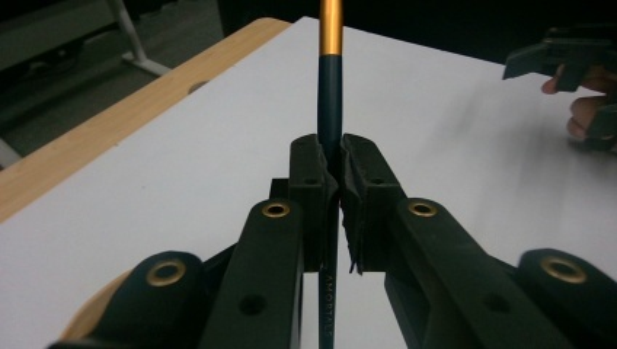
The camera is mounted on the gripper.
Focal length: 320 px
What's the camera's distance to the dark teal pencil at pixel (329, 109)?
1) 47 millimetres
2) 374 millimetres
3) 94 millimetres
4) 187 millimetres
3
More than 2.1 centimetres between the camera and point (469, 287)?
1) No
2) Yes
2
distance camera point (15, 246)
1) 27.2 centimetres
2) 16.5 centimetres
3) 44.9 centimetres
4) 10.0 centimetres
1
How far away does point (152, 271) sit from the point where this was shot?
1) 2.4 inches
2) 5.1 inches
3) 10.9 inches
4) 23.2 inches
1
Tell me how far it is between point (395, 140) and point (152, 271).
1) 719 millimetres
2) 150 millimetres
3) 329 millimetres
3
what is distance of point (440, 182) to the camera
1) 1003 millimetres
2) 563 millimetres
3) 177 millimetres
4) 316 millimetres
4
